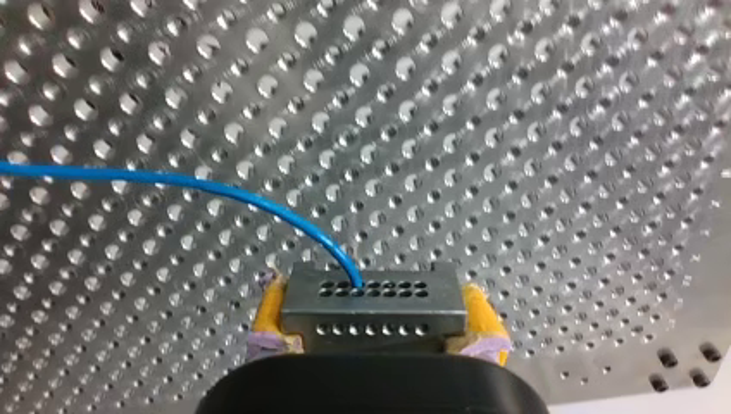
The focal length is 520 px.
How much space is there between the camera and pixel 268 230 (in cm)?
27.5

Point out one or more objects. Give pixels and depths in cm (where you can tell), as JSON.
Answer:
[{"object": "grey connector block", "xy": [371, 304], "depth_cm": 13.3}, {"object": "blue cable", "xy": [214, 190]}]

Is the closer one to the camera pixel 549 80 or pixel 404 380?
pixel 404 380

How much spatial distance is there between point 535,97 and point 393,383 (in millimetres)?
188

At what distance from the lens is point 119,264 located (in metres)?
0.28

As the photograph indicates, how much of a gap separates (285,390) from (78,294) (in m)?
0.26

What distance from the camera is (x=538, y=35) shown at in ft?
0.72

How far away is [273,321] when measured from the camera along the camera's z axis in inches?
5.24

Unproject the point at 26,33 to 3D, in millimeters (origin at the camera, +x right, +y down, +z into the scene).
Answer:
(-135, -75, 206)

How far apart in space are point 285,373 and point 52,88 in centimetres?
19.9

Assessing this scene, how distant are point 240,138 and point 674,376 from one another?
349mm

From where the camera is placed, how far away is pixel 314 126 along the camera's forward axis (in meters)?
0.24

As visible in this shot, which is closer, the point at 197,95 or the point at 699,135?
the point at 197,95

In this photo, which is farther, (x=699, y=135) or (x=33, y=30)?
(x=699, y=135)

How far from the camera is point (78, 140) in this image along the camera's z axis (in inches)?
9.26

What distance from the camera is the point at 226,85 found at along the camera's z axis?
0.23 meters

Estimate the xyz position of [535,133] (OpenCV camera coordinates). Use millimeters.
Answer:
(80, -42, 248)

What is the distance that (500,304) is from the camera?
1.050 ft
